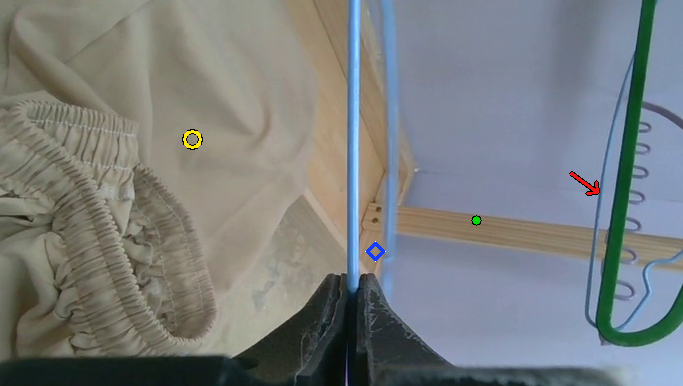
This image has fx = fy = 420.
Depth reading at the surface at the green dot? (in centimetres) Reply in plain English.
The distance between the lens and the surface at the green dot is 65.8 cm.

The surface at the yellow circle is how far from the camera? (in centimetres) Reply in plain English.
Along the camera's viewing axis, the surface at the yellow circle is 36.3 cm out.

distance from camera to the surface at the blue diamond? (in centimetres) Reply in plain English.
The surface at the blue diamond is at a depth of 71.6 cm.

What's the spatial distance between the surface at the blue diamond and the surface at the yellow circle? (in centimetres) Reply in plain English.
Measured point to point, the surface at the blue diamond and the surface at the yellow circle are 42.3 cm apart.

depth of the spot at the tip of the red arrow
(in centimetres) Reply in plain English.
The camera is separated from the spot at the tip of the red arrow by 83.3 cm.

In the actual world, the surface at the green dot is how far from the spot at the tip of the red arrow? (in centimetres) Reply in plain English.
The surface at the green dot and the spot at the tip of the red arrow are 36.4 cm apart.

